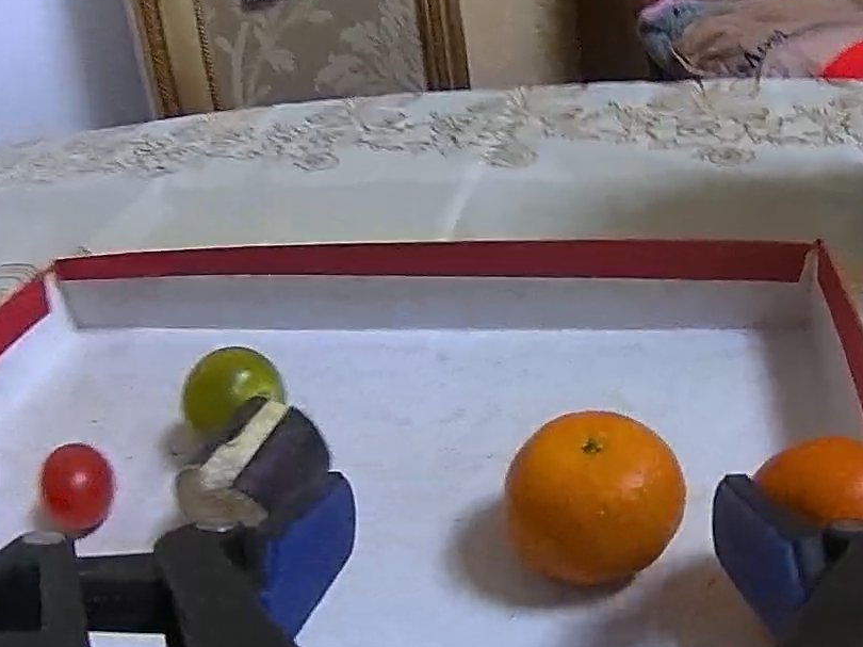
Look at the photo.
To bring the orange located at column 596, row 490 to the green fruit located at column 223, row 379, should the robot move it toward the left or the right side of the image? left
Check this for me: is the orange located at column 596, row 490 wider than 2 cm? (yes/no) yes
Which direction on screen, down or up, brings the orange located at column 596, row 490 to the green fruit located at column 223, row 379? up
